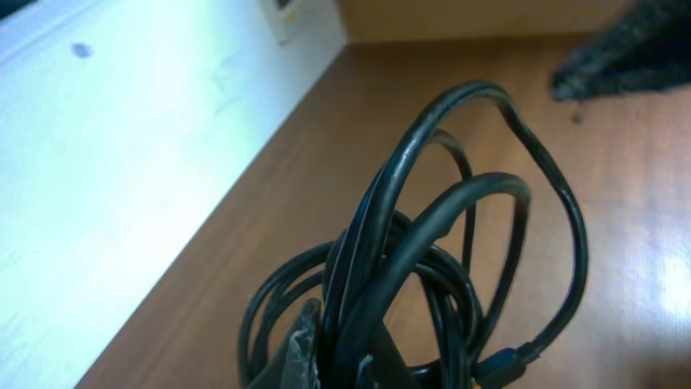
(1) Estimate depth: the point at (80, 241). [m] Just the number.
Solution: 0.499
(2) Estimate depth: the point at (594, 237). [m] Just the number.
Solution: 0.431
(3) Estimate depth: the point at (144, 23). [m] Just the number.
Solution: 0.520
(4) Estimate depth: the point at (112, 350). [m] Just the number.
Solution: 0.548
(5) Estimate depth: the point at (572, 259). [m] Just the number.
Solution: 0.421
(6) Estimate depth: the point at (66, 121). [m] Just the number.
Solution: 0.460
